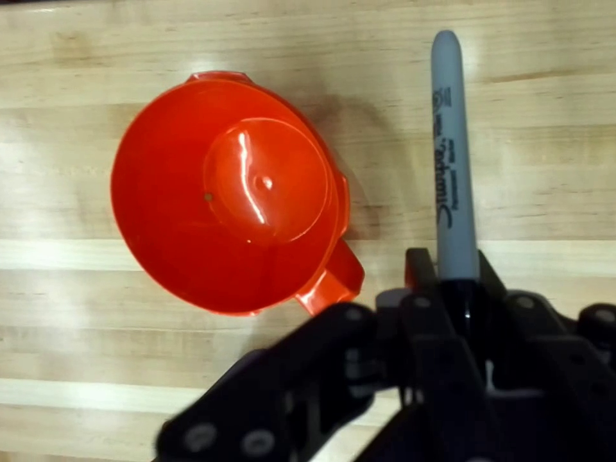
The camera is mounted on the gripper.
the orange mug how wide
Give it in cm. Digits only.
13.9
depth from camera for the orange mug
Give it in cm. Digits only.
35.3
